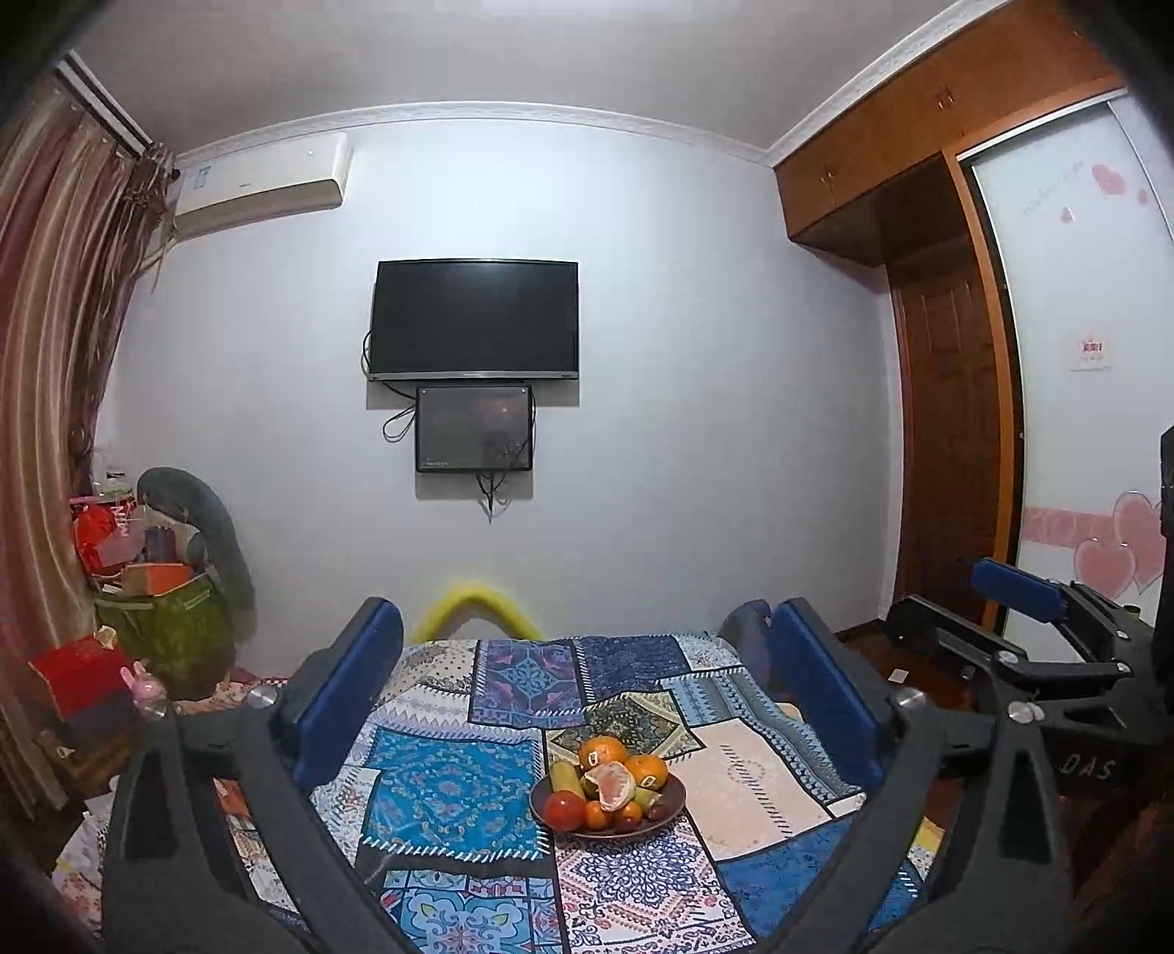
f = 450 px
- Suppose the wrist-camera picture is spun 180 degrees. Of the TV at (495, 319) or the red tomato at (564, 809), which ends up closer to the image's bottom?
- The TV
- Towing the TV and the red tomato at (564, 809) away from the lens together, is the TV the trailing one?
- No
- By the rule that equal-sized things look smaller with distance, which of two equal-sized objects at these positions would seem largest, the red tomato at (564, 809) or the TV?
- The red tomato
